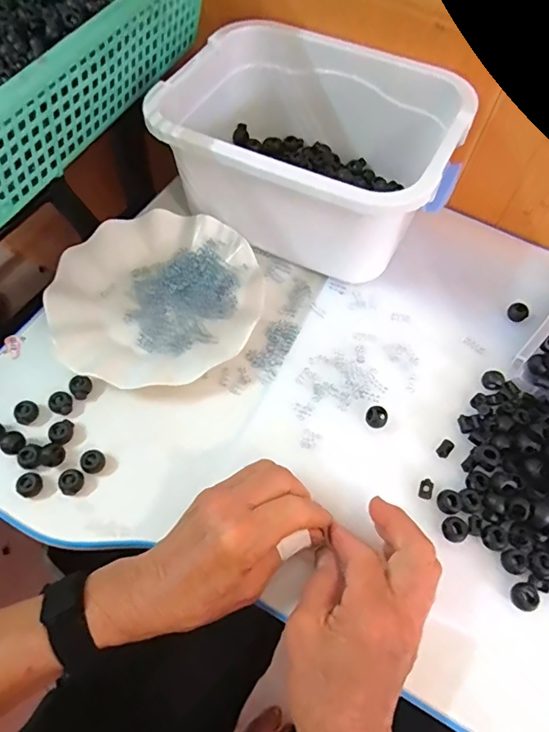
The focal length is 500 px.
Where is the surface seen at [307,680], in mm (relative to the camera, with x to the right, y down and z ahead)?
(18, 170, 268)

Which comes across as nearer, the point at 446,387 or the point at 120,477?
the point at 120,477

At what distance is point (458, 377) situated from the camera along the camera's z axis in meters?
0.43

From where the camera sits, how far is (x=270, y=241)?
473 mm

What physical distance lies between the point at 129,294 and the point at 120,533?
0.687ft

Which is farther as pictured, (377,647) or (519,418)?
(519,418)

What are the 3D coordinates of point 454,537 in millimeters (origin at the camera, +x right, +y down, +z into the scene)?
(129, 124, 356)

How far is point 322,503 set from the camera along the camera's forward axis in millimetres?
365

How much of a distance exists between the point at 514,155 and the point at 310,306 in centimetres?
24.5

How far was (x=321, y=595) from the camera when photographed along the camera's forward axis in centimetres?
30.5

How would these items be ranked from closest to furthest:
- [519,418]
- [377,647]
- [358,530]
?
1. [377,647]
2. [358,530]
3. [519,418]

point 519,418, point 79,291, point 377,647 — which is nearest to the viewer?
point 377,647

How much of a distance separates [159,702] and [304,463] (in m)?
0.25

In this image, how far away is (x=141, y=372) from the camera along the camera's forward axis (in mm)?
409

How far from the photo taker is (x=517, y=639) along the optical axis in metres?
0.33

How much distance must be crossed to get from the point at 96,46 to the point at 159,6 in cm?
8.8

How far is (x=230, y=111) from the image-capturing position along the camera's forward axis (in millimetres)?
524

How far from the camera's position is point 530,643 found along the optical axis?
0.33 m

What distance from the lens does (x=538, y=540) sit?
35.6 centimetres

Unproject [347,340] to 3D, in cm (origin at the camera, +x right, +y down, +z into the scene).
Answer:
(6.4, -2.3, 43.4)

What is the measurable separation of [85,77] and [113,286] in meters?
0.17

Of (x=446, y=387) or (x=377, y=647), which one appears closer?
(x=377, y=647)

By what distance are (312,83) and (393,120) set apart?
0.307ft
